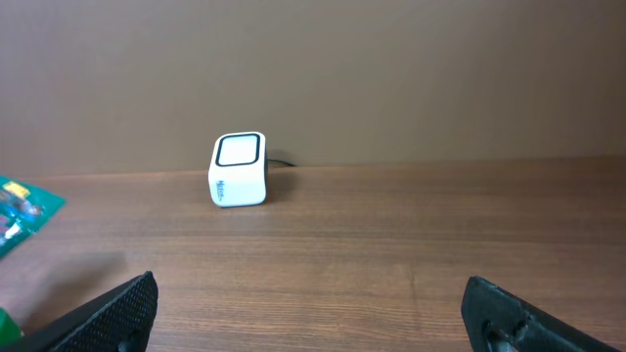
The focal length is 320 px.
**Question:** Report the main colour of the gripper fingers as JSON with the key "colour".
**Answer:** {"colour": "black"}

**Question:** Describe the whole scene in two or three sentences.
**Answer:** A small white device with a dark cable sits toward the back of a brown wood-grain surface, in front of a plain wall. Part of a shiny teal item shows at the left edge, with a bit of something green below it. Two black gripper fingers reach in from the bottom corners, and the middle of the surface is empty.

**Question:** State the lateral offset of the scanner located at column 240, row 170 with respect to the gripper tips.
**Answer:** 11.3 cm left

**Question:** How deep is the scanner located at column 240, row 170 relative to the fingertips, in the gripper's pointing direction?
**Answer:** 38.8 cm

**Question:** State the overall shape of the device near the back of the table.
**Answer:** It is roughly a cube with rounded edges.

